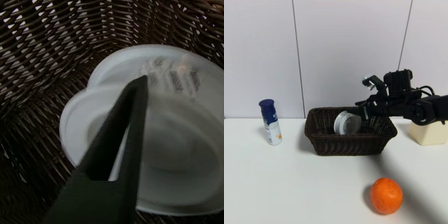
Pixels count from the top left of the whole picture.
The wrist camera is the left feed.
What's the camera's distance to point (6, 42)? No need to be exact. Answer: 9 inches
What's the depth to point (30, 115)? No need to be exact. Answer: 10 inches
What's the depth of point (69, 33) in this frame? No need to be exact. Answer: 10 inches
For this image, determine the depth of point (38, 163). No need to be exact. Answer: 10 inches
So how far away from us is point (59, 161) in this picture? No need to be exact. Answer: 10 inches
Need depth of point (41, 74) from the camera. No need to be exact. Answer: 10 inches
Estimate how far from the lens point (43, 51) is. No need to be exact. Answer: 10 inches
